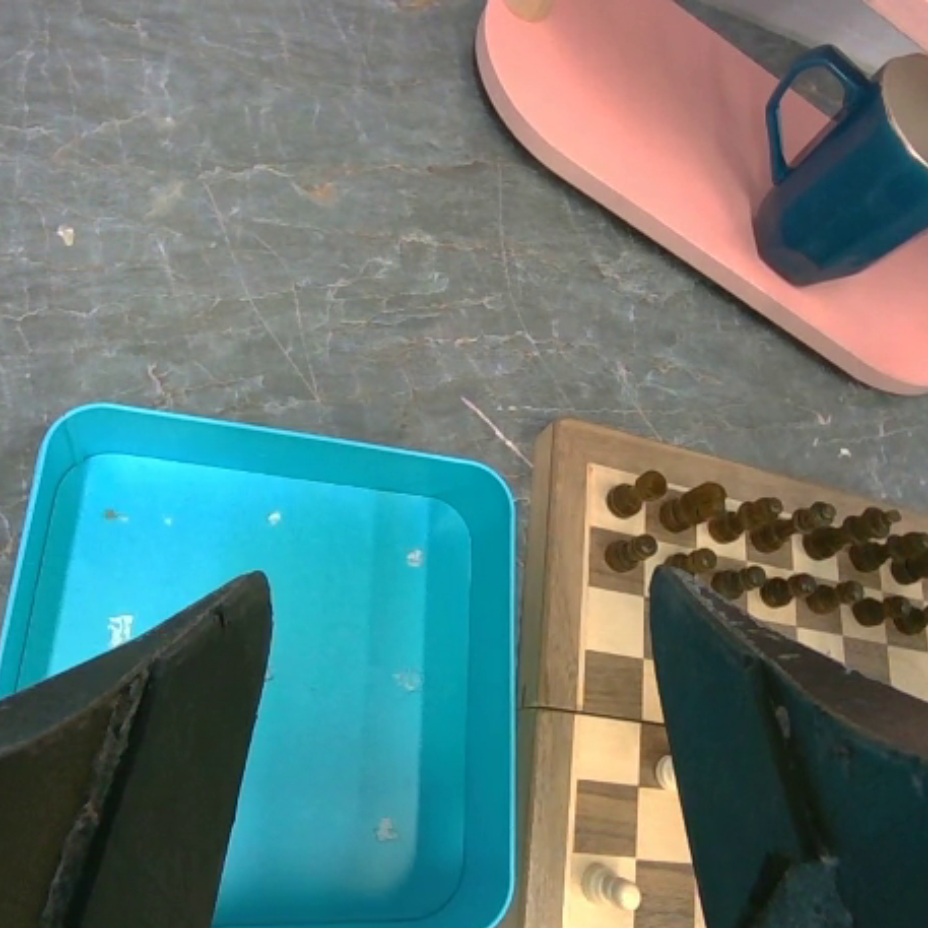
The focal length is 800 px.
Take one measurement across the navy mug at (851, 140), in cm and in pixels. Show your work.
Physical size ≈ 11.0 cm
Edge pixels: (801, 57), (909, 238)
Size in pixels = √((909 − 801)² + (238 − 57)²) = 211 px
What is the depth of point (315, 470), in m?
0.35
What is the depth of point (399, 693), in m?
0.35
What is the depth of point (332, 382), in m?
0.39
